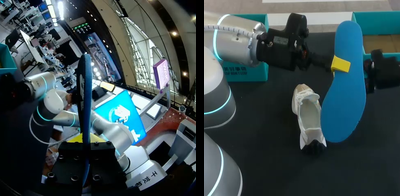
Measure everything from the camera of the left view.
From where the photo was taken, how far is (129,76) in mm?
5984

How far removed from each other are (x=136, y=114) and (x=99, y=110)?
0.672 meters

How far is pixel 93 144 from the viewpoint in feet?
0.247

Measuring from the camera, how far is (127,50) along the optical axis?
16.716 ft

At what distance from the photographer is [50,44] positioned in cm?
409.1

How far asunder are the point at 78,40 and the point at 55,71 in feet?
13.731

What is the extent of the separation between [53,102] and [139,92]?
5.198 metres

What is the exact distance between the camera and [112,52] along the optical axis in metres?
5.994

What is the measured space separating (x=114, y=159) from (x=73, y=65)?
690.4cm

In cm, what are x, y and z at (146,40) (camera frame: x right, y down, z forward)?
(319.3, -363.5, 399.2)

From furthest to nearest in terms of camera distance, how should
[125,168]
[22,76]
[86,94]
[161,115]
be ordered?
[161,115] → [22,76] → [125,168] → [86,94]

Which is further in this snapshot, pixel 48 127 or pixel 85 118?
pixel 48 127

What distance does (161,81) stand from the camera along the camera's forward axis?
164.0 cm

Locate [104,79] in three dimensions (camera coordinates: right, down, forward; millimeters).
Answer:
(534, -1399, 6577)

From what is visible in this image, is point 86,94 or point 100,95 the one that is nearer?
point 86,94

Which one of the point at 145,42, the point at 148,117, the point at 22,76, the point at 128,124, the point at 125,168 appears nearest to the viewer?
the point at 125,168

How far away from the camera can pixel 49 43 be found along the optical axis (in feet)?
13.404

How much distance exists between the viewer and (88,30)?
5484mm

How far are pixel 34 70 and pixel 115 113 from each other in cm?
234.9

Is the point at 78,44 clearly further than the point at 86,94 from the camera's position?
Yes

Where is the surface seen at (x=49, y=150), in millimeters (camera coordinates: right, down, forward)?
(-933, 1070, 1297)

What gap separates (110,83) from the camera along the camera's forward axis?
5951mm

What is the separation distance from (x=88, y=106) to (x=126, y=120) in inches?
56.60
